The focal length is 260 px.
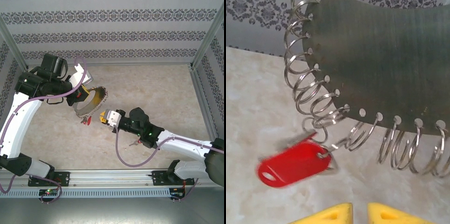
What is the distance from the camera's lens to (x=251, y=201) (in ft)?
1.055

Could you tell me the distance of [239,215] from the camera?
0.996ft

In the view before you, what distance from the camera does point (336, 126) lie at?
495 mm

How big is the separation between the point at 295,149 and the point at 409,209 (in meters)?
0.327

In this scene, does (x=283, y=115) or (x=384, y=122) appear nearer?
(x=384, y=122)

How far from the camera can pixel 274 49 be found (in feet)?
2.204

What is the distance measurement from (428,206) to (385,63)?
0.383m

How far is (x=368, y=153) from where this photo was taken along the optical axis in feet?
1.539

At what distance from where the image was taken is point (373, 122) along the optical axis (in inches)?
4.73

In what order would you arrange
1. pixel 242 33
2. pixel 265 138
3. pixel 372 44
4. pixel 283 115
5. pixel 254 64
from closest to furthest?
pixel 372 44
pixel 265 138
pixel 283 115
pixel 254 64
pixel 242 33

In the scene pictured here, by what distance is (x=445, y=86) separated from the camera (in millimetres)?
95

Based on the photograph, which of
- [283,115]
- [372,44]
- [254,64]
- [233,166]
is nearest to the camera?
[372,44]

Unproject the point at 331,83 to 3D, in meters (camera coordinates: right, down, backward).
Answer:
(-0.003, -0.014, -0.132)

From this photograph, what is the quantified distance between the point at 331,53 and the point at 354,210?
0.957 ft

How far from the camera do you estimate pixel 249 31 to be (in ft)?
2.046

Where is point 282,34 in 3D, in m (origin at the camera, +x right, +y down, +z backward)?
(-0.136, -0.192, -0.652)

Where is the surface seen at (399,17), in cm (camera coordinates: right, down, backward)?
(2.5, -3.9, -10.3)

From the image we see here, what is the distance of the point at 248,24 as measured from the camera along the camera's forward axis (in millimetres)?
613

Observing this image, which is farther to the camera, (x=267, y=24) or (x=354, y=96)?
(x=267, y=24)

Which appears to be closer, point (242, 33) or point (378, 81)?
point (378, 81)

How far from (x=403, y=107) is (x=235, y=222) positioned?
0.269m

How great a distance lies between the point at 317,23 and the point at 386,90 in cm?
5.2
